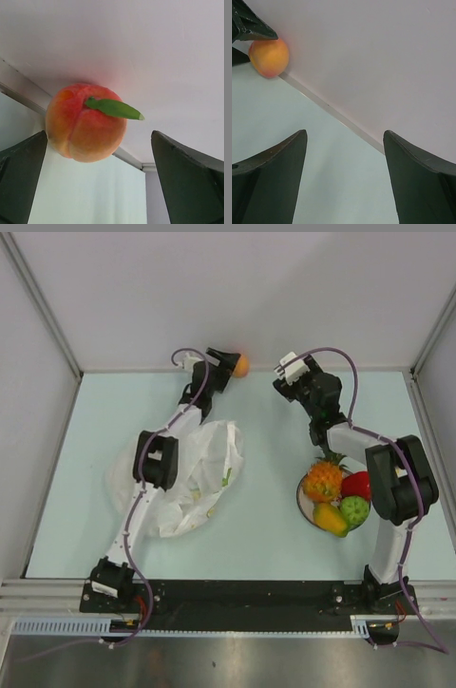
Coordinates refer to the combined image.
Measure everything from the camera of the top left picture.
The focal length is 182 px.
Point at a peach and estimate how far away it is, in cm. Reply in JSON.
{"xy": [84, 122], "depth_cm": 13.9}
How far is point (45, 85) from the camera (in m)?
0.19
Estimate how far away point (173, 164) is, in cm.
10.3
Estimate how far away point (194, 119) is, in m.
0.27
